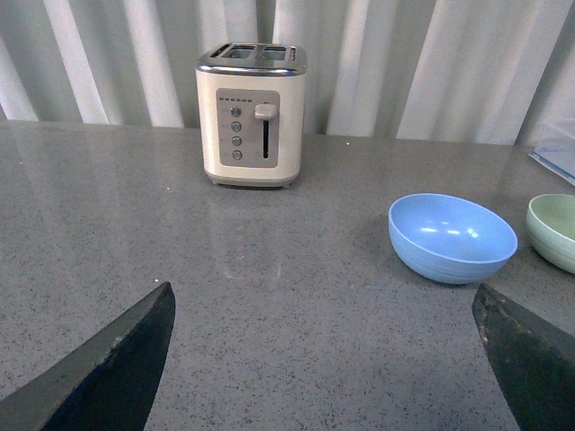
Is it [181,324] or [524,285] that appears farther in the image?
[524,285]

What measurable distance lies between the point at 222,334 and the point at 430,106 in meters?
0.646

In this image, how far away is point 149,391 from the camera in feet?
0.283

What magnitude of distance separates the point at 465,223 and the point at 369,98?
39.7cm

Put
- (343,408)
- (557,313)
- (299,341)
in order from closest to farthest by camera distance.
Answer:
(343,408)
(299,341)
(557,313)

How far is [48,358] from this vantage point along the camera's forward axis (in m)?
0.291

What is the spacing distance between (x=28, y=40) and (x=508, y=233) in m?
0.908

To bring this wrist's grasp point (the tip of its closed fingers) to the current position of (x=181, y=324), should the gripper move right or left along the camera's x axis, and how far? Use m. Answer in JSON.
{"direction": "left", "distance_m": 0.105}

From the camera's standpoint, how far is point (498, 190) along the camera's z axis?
0.589 m

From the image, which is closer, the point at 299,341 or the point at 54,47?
the point at 299,341

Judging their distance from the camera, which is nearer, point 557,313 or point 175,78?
point 557,313

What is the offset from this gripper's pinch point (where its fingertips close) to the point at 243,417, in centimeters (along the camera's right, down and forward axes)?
(-4.1, 11.9, 15.4)

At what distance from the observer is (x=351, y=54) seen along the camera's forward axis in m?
0.678

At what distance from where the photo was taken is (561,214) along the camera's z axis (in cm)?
47.0

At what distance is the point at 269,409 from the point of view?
26.1cm

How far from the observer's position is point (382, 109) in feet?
2.496

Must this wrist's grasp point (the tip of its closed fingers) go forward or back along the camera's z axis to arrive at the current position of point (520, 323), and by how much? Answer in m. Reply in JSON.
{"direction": "back", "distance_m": 0.020}

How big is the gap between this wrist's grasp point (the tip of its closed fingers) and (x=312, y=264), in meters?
0.305

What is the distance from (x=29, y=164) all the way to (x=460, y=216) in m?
0.688

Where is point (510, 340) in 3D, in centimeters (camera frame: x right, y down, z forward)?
(5.4, 2.9, 8.5)

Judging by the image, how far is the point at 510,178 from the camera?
0.634 meters

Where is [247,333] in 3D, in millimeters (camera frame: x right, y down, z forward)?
(-35, 101, 319)

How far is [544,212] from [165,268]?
47.8cm

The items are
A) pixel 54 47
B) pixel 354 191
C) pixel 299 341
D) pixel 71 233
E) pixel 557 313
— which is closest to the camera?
pixel 299 341

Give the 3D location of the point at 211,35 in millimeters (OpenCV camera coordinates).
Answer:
(-146, -358, 687)

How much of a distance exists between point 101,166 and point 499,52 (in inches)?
30.45

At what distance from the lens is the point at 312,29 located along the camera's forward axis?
2.202 feet
